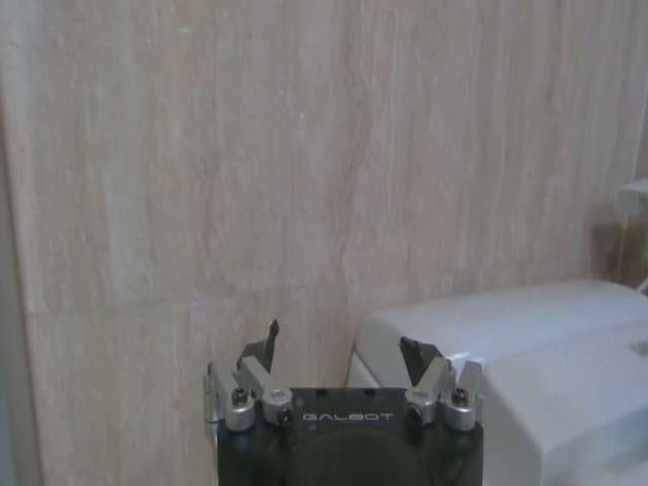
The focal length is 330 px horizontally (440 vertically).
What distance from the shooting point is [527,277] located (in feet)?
2.069

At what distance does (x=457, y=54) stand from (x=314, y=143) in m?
0.255

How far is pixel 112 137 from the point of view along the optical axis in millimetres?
311

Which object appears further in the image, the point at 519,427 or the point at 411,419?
the point at 519,427

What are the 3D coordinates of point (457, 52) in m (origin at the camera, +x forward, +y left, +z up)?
(0.484, -0.193, 0.219)

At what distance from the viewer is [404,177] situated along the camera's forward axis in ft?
1.558

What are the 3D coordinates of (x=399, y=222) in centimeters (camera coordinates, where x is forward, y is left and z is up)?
(48.5, -10.7, 3.0)

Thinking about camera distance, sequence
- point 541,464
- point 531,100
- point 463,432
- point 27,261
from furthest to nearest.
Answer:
point 531,100, point 27,261, point 541,464, point 463,432

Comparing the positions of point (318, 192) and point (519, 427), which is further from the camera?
point (318, 192)

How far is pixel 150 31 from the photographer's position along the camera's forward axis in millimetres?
318

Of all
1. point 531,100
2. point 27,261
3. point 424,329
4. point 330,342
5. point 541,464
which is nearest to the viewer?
point 541,464

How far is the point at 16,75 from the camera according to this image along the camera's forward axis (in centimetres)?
27.8

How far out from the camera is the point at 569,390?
271 millimetres

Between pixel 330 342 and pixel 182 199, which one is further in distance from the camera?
pixel 330 342

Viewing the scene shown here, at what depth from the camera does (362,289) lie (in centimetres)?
47.4

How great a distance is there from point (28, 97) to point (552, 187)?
0.760 meters

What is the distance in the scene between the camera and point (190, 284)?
1.157 ft

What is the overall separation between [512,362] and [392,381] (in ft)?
0.416

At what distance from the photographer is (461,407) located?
0.123m

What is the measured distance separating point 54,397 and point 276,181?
0.875 ft

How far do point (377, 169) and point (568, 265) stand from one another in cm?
49.6

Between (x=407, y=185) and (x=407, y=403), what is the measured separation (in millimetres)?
380

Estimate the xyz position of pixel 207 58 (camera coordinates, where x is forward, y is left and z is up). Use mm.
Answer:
(341, 125, 150)
